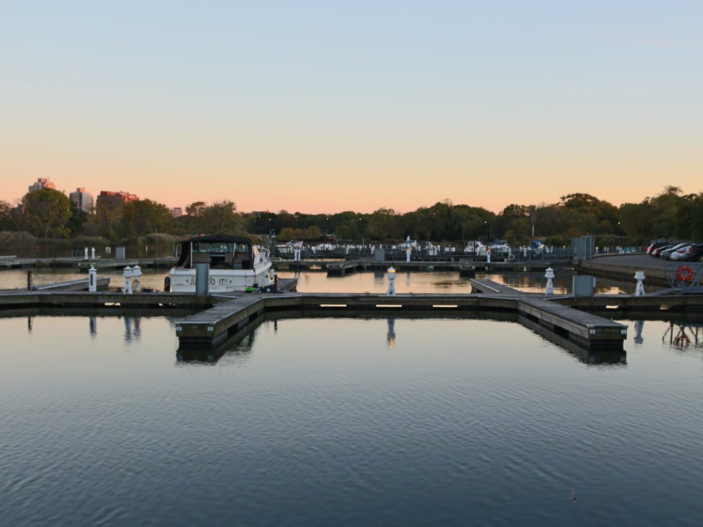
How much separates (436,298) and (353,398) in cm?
1388

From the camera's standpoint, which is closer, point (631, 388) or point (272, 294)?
point (631, 388)

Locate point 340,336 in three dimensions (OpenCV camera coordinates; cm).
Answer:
(-33, 214, 2068)

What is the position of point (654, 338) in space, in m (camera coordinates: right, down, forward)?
(8.94, 2.23, 20.65)

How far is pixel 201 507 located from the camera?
7811mm

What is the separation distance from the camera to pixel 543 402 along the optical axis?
12420 millimetres

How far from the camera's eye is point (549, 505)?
7.87m

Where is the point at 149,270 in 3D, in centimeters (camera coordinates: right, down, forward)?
(-1539, 53, 5387)

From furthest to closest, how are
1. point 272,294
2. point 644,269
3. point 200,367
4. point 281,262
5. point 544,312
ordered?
point 281,262 → point 644,269 → point 272,294 → point 544,312 → point 200,367

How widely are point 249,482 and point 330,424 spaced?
2.59 metres

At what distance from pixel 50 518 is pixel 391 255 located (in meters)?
59.7

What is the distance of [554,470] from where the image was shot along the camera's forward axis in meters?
8.89

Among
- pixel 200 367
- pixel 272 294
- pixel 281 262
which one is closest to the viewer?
pixel 200 367

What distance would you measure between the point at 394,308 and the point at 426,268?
32.3m

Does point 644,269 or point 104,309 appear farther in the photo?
point 644,269

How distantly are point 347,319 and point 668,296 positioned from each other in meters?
12.0

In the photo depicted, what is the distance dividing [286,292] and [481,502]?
21.3 metres

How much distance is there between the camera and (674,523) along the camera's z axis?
7453mm

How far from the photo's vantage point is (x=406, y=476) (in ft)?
28.4

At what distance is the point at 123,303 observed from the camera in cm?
2668

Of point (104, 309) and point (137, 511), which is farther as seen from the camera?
point (104, 309)

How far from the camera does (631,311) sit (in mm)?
26230

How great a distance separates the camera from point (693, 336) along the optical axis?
69.1ft
